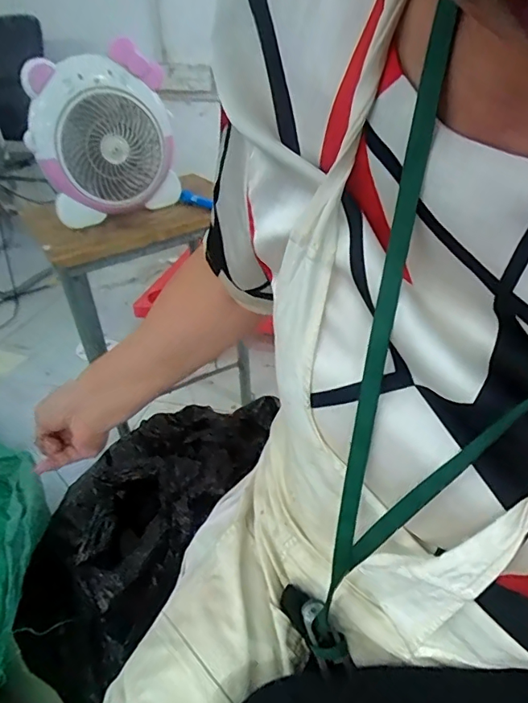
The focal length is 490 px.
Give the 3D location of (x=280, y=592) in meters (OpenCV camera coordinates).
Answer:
(0.012, 0.182, 0.373)

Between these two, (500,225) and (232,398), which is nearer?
(500,225)

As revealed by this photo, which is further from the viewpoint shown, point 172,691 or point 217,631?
point 217,631

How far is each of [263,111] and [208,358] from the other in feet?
0.979

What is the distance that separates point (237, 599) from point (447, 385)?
0.867ft

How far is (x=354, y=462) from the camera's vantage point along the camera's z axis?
24.3 cm

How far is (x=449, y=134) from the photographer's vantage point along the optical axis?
17.4 centimetres

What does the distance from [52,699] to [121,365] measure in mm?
446

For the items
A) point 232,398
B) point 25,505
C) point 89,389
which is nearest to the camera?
point 89,389

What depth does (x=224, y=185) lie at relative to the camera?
325 mm

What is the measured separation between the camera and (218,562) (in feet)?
1.321

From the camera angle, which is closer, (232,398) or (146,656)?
(146,656)

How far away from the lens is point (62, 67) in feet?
2.766

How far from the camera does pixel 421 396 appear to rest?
0.729 feet

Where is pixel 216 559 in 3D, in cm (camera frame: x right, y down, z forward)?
(-4.0, 17.5, 41.5)

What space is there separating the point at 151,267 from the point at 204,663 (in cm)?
163.4

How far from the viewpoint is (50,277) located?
6.227 feet

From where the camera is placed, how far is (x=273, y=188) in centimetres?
26.0

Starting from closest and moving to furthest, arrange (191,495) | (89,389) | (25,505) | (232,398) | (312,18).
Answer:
(312,18)
(89,389)
(191,495)
(25,505)
(232,398)

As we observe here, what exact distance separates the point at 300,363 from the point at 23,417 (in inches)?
57.74

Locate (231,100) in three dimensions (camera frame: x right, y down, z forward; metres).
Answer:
(-0.016, -0.119, 0.234)

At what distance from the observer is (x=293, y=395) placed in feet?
0.876

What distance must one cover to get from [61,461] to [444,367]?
17.48 inches
